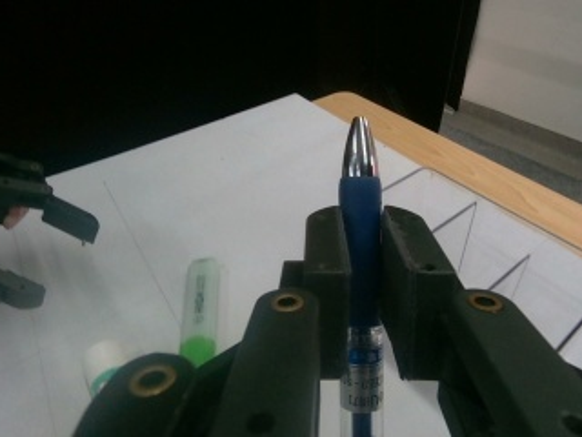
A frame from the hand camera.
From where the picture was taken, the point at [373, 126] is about 56 centimeters away.
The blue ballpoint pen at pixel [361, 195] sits 10 centimeters from the camera.
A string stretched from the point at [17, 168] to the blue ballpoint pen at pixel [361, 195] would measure 30 centimeters.
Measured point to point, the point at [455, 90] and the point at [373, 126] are 145 centimeters apart.
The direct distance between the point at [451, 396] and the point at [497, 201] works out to 40 centimeters.
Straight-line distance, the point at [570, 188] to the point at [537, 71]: 47 centimeters.
